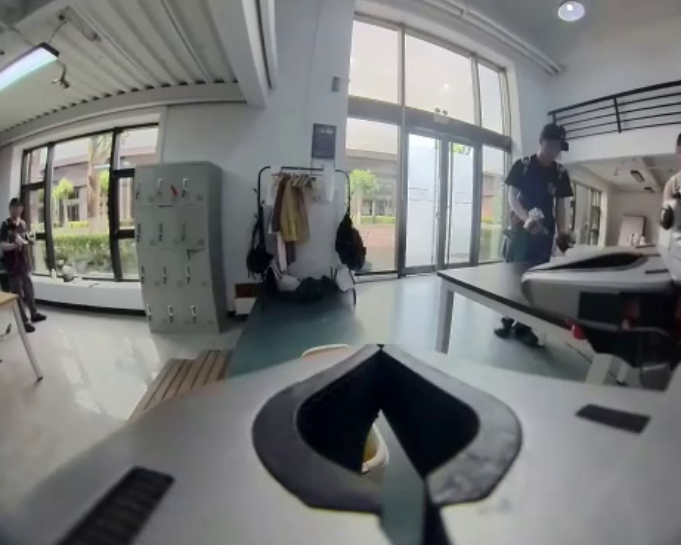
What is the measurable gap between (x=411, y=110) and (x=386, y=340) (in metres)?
2.699

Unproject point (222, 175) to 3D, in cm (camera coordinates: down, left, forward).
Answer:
(-98.6, 129.3, 214.2)

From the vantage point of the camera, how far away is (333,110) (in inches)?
82.62

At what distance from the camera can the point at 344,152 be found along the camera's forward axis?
2266 millimetres

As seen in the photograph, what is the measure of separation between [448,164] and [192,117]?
3224 millimetres

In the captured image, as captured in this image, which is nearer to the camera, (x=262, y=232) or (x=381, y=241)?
(x=262, y=232)

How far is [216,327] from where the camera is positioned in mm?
2197

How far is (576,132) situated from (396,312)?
4.131 meters

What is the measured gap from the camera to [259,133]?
2.073m

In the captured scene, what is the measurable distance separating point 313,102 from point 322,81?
11.33 inches

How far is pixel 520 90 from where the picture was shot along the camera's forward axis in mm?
2029

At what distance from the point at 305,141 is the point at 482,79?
9.632 ft

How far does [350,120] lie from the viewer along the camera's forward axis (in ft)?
7.548

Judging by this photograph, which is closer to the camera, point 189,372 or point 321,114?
point 189,372

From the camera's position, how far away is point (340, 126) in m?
2.167

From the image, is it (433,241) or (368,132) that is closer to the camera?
(368,132)

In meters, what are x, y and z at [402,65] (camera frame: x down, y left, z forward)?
(-2.650, -0.714, 2.036)

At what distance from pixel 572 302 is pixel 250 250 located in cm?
239.7

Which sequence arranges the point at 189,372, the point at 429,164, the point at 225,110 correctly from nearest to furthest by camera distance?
the point at 189,372, the point at 225,110, the point at 429,164

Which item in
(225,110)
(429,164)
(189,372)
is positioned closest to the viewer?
(189,372)

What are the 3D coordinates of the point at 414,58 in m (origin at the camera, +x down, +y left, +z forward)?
(-2.838, -0.892, 2.018)

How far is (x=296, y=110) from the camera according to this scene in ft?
6.718

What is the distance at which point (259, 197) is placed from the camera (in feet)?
6.917
